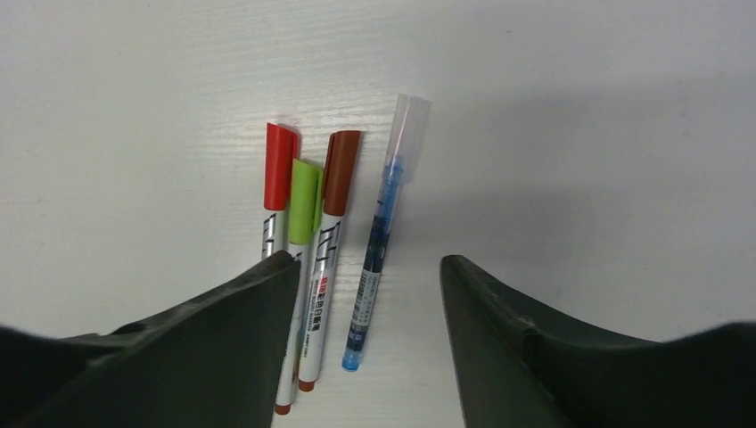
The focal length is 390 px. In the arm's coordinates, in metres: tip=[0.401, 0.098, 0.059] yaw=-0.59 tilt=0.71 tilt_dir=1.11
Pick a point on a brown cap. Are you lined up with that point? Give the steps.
Brown cap: at (345, 140)
Spot straight below the gripper: (378, 235)
Gap right in the image ≈ -0.016 m
Gap up in the image ≈ 0.045 m
Image right, in the arm's axes = (cos(yaw), sin(yaw)) = (cos(-0.59), sin(-0.59)) = (0.831, -0.556)
Image up, in the arm's axes = (-sin(yaw), cos(yaw)) = (0.556, 0.831)
Move = gap right × image right + gap up × image up = -0.016 × (0.831, -0.556) + 0.045 × (0.556, 0.831) = (0.012, 0.046) m
Goal = tip + move = (0.401, 0.098) + (0.012, 0.046) = (0.413, 0.144) m
Distance to move = √(0.012² + 0.046²) = 0.048 m
Lined up (within 0.02 m)? 0.048 ≥ 0.02, so no
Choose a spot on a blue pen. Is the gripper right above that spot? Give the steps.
Blue pen: at (413, 107)
Spot straight below the gripper: (378, 235)
Gap right in the image ≈ 0.016 m
Gap up in the image ≈ 0.061 m
Image right, in the arm's axes = (cos(yaw), sin(yaw)) = (cos(-0.59), sin(-0.59)) = (0.831, -0.556)
Image up, in the arm's axes = (-sin(yaw), cos(yaw)) = (0.556, 0.831)
Move = gap right × image right + gap up × image up = 0.016 × (0.831, -0.556) + 0.061 × (0.556, 0.831) = (0.047, 0.042) m
Goal = tip + move = (0.401, 0.098) + (0.047, 0.042) = (0.448, 0.140) m
Distance to move = √(0.047² + 0.042²) = 0.063 m
Lined up (within 0.02 m)? 0.063 ≥ 0.02, so no
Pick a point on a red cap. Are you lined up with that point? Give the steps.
Red cap: at (282, 143)
Spot straight below the gripper: (378, 235)
Gap right in the image ≈ -0.046 m
Gap up in the image ≈ 0.044 m
Image right, in the arm's axes = (cos(yaw), sin(yaw)) = (cos(-0.59), sin(-0.59)) = (0.831, -0.556)
Image up, in the arm's axes = (-sin(yaw), cos(yaw)) = (0.556, 0.831)
Move = gap right × image right + gap up × image up = -0.046 × (0.831, -0.556) + 0.044 × (0.556, 0.831) = (-0.014, 0.062) m
Goal = tip + move = (0.401, 0.098) + (-0.014, 0.062) = (0.387, 0.160) m
Distance to move = √((-0.014)² + 0.062²) = 0.064 m
Lined up (within 0.02 m)? 0.064 ≥ 0.02, so no
